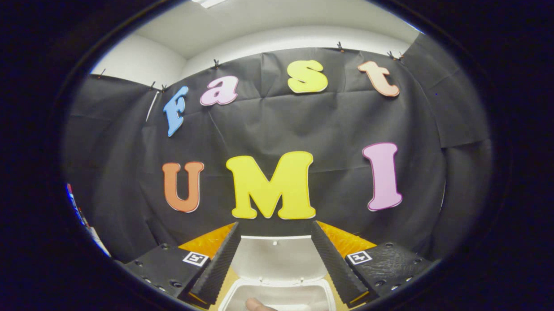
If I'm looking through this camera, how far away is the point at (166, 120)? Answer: roughly 0.70 m
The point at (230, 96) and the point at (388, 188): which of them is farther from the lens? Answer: the point at (230, 96)
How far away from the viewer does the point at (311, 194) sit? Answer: roughly 0.51 m
